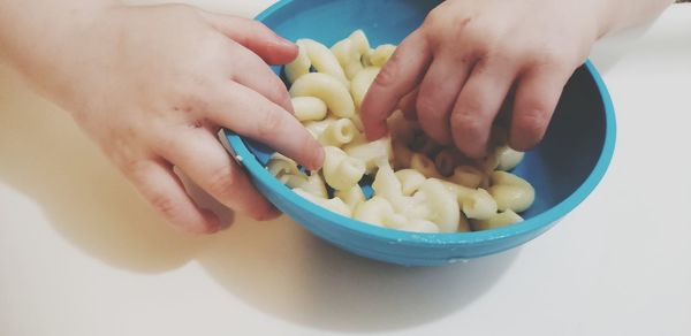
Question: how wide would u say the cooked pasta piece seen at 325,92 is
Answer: Best guess: 0.009 m.

